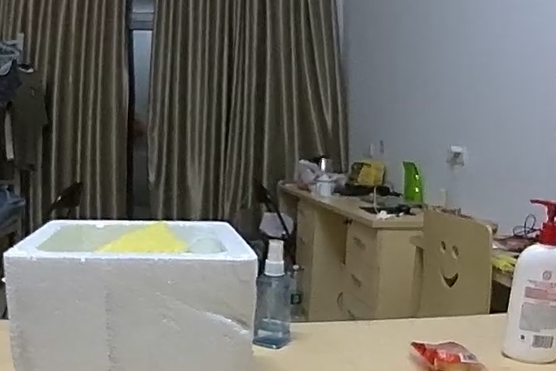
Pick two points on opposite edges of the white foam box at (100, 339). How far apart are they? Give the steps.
Physical size ≈ 17.2 cm
Endpoints: (10, 339), (252, 339)
Size in pixels = 252 − 10 = 242 px
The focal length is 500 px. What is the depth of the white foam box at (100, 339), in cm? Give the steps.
Distance = focal length × physical size ÷ size in pixels = 500 × 17.2 ÷ 242 = 35.5 cm
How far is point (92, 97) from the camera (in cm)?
361.6
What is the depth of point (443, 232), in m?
1.223
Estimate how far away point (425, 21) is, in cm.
238.4
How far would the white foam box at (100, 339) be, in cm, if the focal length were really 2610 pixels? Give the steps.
Distance = focal length × physical size ÷ size in pixels = 2610 × 17.2 ÷ 242 = 185.5 cm
